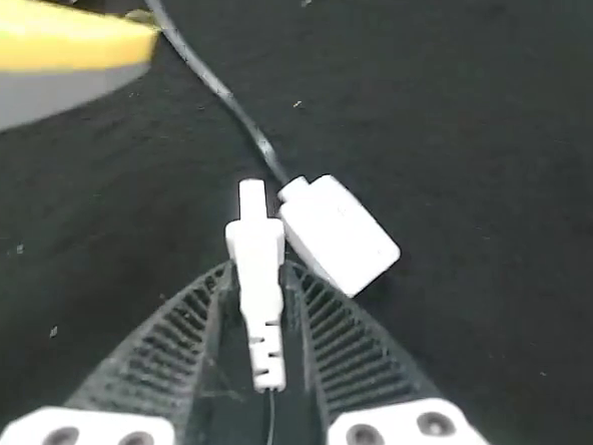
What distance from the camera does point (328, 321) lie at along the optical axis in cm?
10.3

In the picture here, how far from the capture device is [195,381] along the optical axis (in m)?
0.09

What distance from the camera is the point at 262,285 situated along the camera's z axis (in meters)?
0.12

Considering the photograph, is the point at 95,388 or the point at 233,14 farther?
the point at 233,14

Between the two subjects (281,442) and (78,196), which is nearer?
(281,442)

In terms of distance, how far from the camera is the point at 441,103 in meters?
0.24

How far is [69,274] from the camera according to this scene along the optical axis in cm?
19.3

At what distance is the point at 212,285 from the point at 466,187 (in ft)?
0.50

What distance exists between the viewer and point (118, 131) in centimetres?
21.5

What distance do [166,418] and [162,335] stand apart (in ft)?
0.07

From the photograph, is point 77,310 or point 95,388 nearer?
point 95,388

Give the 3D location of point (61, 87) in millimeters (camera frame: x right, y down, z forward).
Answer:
(-49, -28, 95)

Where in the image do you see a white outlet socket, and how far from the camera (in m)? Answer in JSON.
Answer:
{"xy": [340, 235], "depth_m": 0.188}

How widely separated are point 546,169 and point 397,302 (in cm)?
10.6

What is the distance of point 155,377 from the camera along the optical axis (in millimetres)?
87

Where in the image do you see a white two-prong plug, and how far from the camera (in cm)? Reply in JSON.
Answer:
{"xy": [255, 246], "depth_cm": 12.1}

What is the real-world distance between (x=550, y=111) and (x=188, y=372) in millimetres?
235

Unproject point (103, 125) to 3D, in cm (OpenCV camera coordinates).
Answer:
(-9.2, -4.6, 21.6)

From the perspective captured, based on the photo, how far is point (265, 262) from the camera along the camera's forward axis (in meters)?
0.12
